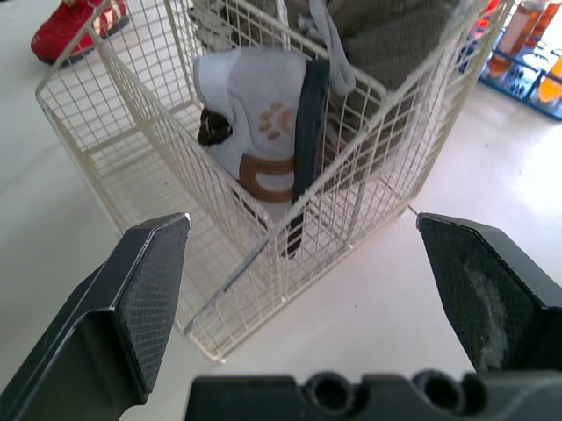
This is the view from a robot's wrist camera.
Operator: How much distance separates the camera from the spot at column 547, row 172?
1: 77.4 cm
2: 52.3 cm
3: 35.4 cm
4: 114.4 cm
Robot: 3
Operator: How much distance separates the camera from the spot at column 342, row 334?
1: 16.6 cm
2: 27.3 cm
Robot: 2
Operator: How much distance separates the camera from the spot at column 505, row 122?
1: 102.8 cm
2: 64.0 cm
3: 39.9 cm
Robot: 3
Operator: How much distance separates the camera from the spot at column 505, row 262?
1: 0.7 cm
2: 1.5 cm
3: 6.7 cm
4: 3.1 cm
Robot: 3
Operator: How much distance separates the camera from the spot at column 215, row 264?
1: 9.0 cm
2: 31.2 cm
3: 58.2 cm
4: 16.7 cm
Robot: 2
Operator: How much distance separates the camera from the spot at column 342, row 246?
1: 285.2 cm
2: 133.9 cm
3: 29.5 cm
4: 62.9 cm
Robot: 3
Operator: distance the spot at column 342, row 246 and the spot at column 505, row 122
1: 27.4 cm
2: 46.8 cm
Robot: 1
